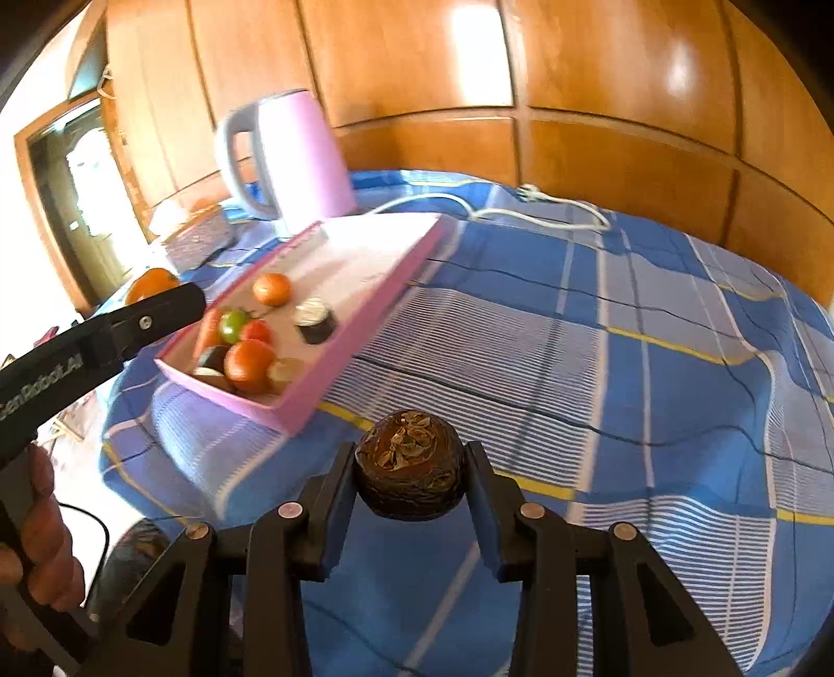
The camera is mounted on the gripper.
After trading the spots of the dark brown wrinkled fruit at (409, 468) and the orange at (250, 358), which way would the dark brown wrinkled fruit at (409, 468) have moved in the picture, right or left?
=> left
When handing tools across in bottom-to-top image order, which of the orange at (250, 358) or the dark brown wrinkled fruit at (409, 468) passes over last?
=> the orange
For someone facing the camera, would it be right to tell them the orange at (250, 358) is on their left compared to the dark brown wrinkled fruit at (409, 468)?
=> no
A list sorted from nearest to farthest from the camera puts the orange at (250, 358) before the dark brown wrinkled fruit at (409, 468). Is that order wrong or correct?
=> wrong
